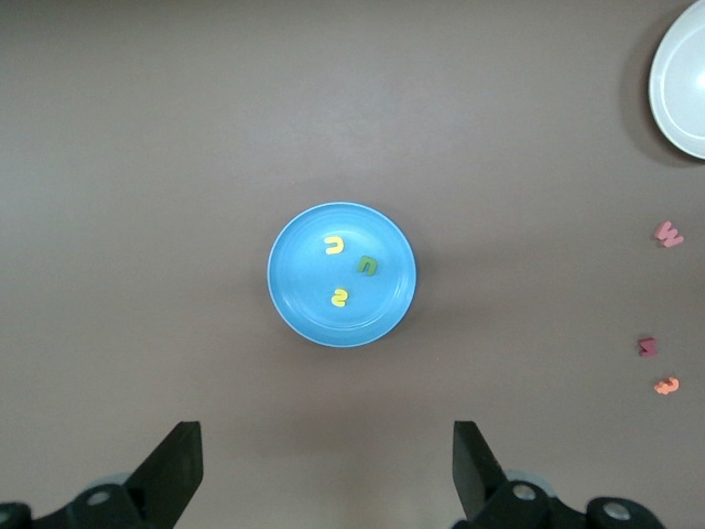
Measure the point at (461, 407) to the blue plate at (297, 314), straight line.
10.8 inches
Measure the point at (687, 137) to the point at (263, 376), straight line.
25.4 inches
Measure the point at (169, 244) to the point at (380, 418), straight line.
15.4 inches
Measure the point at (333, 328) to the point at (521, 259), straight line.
10.8 inches
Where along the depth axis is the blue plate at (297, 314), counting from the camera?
23.1 inches
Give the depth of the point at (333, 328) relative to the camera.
23.3 inches
